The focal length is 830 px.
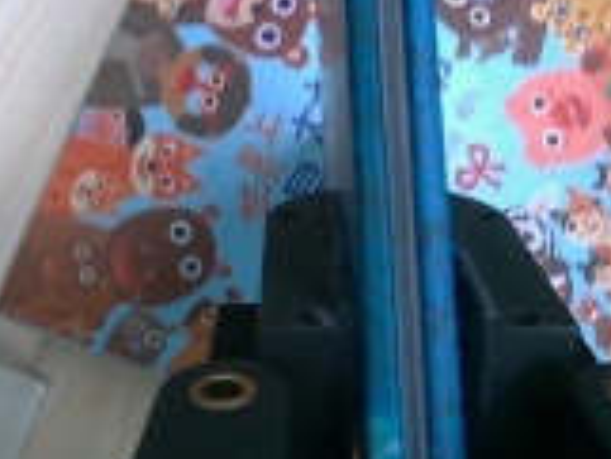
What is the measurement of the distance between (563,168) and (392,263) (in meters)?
0.326

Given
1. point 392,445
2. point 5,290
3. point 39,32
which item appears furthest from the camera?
point 39,32

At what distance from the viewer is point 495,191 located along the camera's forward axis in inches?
14.77

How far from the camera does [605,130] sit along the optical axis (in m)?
0.388

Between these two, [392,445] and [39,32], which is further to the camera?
[39,32]

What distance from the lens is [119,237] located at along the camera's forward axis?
1.154 ft

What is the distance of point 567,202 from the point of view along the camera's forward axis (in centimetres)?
37.8

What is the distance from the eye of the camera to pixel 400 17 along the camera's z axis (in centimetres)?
8.0

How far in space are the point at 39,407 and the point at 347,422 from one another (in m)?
0.320

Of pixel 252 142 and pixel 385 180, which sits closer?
pixel 385 180

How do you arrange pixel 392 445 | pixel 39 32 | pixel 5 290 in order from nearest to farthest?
pixel 392 445
pixel 5 290
pixel 39 32

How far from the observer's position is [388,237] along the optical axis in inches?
3.05

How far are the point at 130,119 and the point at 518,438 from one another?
1.005 ft

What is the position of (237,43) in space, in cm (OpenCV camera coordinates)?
(-3.1, -8.5, 37.5)

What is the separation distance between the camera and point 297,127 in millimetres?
371

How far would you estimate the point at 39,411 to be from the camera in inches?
14.62

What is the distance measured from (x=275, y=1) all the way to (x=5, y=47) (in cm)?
13.6

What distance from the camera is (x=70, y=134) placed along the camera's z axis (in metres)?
0.359

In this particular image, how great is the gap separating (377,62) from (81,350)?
0.326 m

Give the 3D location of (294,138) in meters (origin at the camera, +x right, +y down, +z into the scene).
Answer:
(-0.005, -0.041, 0.370)

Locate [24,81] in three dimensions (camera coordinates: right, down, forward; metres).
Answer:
(-0.137, -0.072, 0.400)

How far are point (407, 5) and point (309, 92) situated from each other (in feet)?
0.977

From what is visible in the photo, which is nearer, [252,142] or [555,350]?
[555,350]
